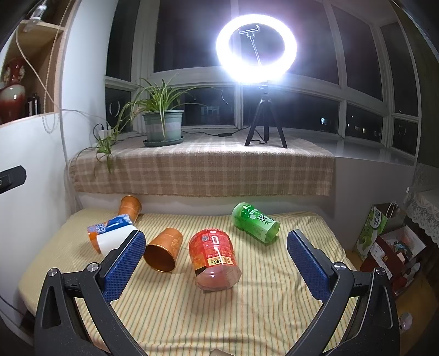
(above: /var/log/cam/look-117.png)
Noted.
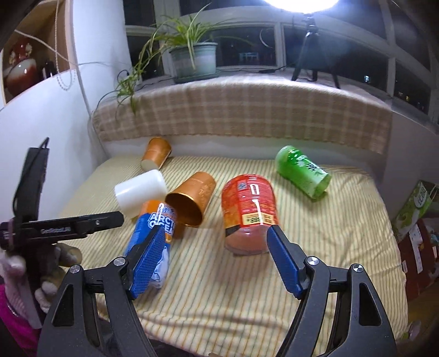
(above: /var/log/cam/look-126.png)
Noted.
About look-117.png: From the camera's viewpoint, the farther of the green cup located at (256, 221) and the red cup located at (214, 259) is the green cup.
